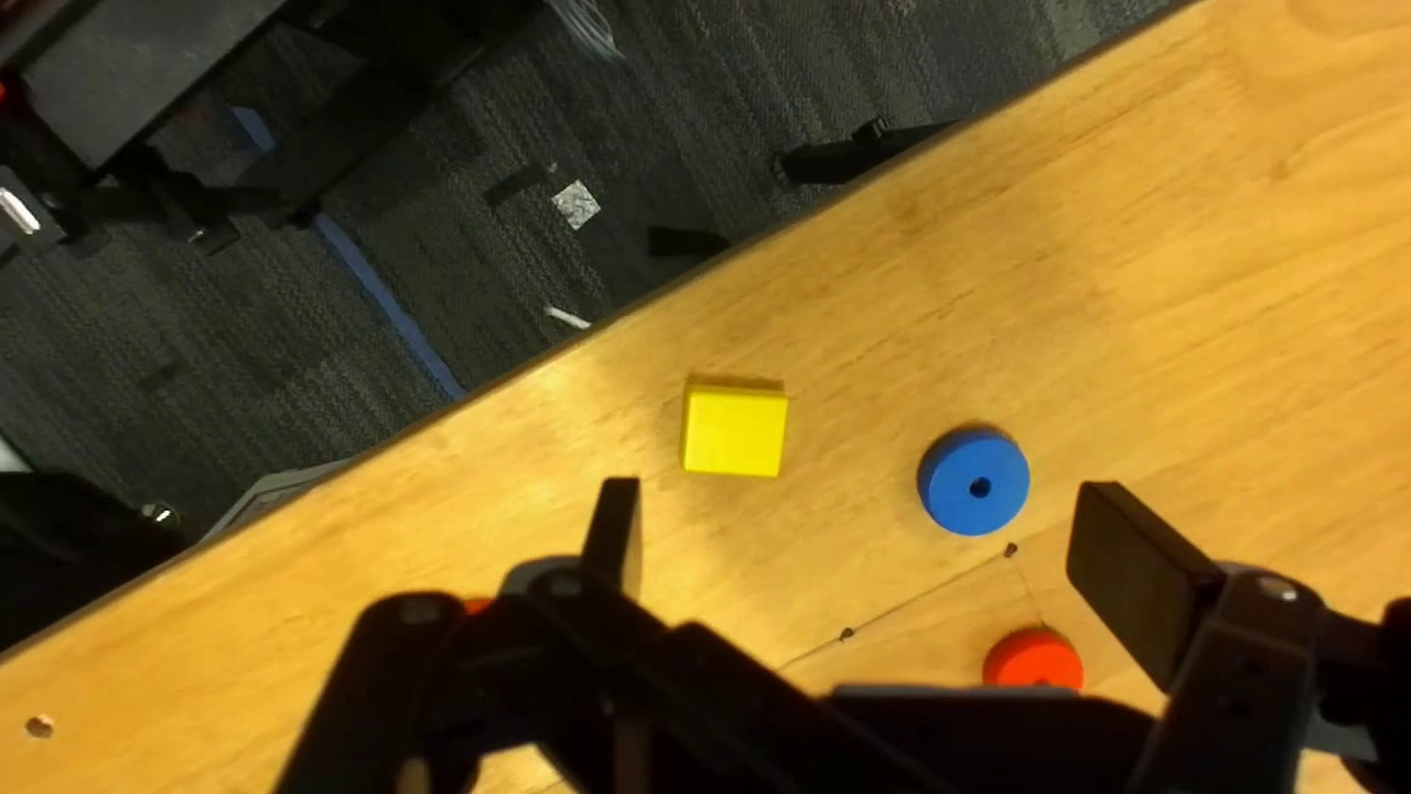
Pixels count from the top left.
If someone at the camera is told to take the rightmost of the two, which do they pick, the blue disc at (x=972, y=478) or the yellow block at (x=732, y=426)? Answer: the blue disc
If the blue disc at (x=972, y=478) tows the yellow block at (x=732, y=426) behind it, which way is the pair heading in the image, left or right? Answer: right
